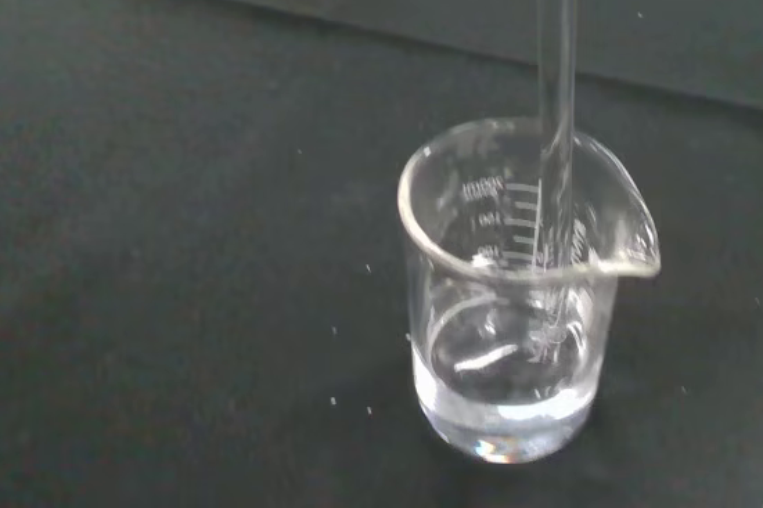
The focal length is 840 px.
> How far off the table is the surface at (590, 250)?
It's 5.7 cm up.
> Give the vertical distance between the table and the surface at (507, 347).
Its height is 4.0 cm.
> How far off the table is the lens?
The camera is at 26.3 cm.
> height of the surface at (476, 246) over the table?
Its height is 4.4 cm.
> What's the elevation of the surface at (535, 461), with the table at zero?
Its height is 0.0 cm.
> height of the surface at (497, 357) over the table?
Its height is 3.7 cm.
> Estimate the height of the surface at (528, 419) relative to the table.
It's 2.3 cm up.
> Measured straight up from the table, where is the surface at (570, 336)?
Its height is 4.6 cm.
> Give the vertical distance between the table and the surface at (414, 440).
It's 0.0 cm up.
